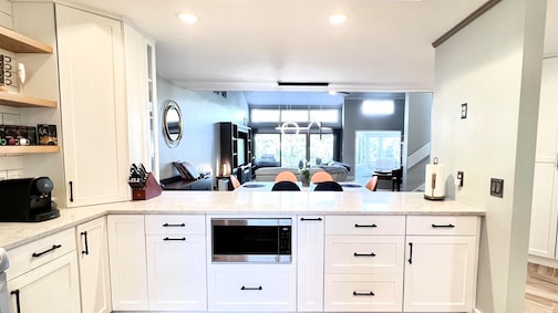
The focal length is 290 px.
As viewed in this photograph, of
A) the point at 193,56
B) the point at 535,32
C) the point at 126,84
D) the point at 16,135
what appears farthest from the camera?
the point at 193,56

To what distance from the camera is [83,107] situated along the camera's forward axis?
7.50 ft

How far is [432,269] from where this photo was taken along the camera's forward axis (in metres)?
2.02

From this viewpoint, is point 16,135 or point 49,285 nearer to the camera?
point 49,285

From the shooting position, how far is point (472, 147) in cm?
211

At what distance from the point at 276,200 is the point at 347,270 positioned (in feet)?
2.59

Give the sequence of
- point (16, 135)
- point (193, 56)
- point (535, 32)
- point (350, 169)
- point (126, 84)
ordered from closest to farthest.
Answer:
1. point (535, 32)
2. point (16, 135)
3. point (126, 84)
4. point (193, 56)
5. point (350, 169)

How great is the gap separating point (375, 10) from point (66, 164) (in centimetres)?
252

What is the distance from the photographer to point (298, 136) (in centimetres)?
1064

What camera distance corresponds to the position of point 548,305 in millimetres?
2250

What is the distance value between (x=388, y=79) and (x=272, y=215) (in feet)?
10.7

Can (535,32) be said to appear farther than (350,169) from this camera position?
No

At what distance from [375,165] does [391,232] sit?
8137mm

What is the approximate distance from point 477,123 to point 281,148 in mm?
8803

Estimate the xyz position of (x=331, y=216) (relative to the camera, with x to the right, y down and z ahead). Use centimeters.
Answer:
(40, 44, 208)

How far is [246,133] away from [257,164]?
194 centimetres

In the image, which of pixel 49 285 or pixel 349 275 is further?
pixel 349 275

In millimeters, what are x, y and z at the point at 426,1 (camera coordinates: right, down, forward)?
(1026, -1062, 1974)

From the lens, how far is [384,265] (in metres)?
2.05

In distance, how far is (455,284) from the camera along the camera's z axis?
2006 millimetres

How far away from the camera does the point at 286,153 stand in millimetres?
10832

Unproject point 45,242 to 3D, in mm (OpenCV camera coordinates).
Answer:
(-1300, 491, 1696)

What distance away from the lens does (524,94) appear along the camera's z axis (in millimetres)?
1665
